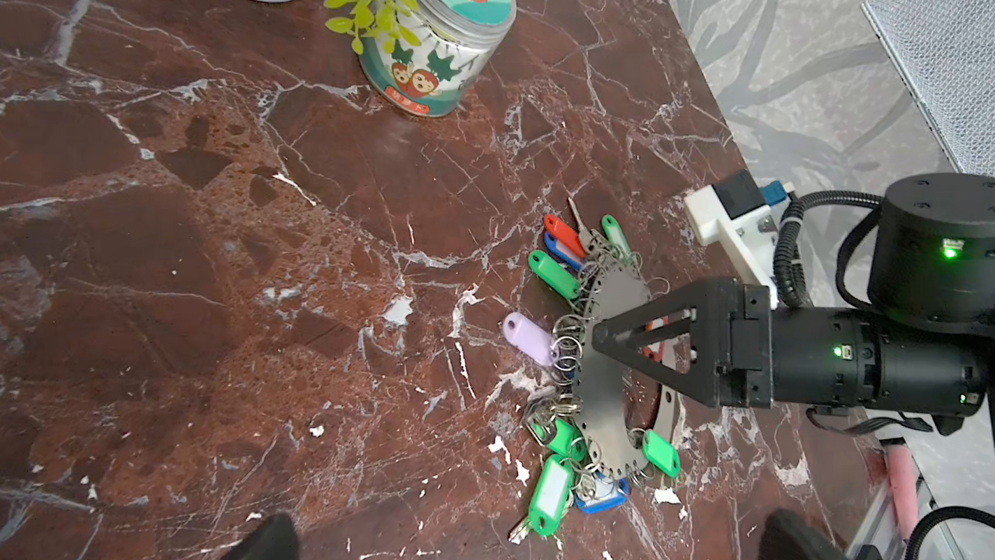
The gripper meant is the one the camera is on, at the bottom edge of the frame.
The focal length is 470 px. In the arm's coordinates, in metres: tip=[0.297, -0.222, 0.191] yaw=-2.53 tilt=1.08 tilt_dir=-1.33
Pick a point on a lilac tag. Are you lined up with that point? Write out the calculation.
Lilac tag: at (526, 334)
Going straight down, the gripper lands at: (310, 550)
Offset right in the image ≈ 0.119 m
Offset up in the image ≈ 0.126 m
Image right, in the arm's axes = (cos(yaw), sin(yaw)) = (cos(-2.53), sin(-2.53)) = (-0.819, -0.574)
Image up, in the arm's axes = (-sin(yaw), cos(yaw)) = (0.574, -0.819)
Move = offset right * image right + offset up * image up = 0.119 * (-0.819, -0.574) + 0.126 * (0.574, -0.819) = (-0.025, -0.171) m
Target = tip + move = (0.297, -0.222) + (-0.025, -0.171) = (0.272, -0.393) m
Distance to move = sqrt((-0.025)^2 + (-0.171)^2) = 0.173 m
Lined up (within 0.02 m)? 0.173 >= 0.02, so no
